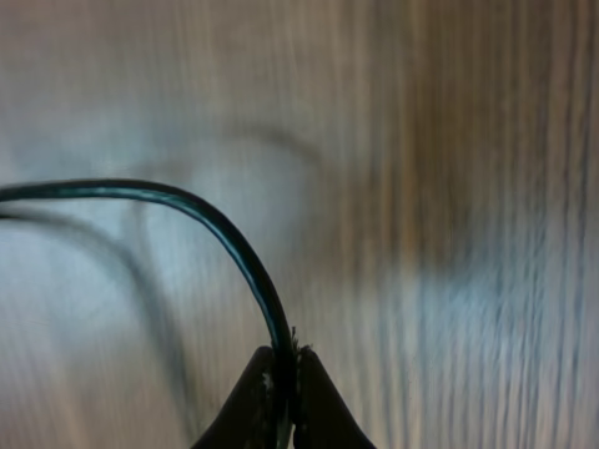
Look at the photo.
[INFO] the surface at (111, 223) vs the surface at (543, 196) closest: the surface at (543, 196)
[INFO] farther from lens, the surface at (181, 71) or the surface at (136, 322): the surface at (136, 322)
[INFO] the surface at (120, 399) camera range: 189 millimeters
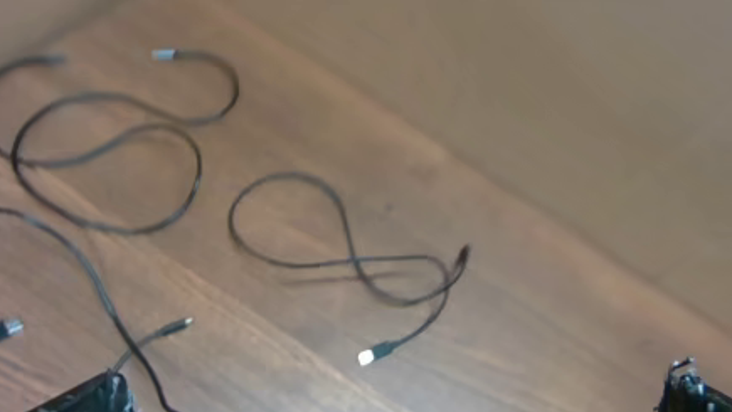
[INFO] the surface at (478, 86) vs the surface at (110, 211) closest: the surface at (110, 211)
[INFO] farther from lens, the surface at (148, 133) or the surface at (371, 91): the surface at (371, 91)
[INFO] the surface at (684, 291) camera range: 778 millimeters
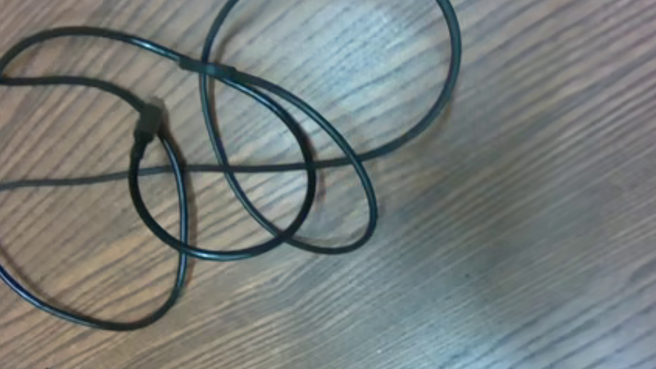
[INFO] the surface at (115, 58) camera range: 287 millimeters
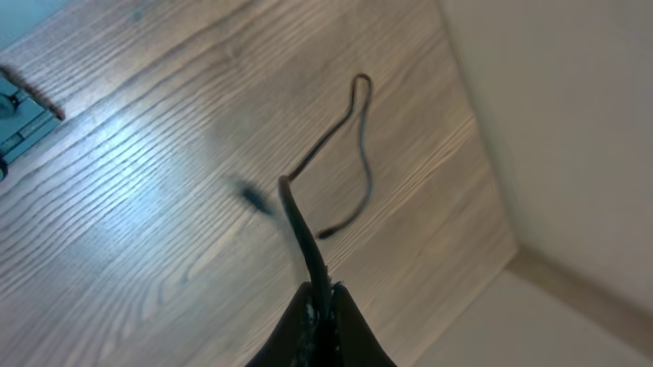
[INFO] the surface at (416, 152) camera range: 501 millimeters
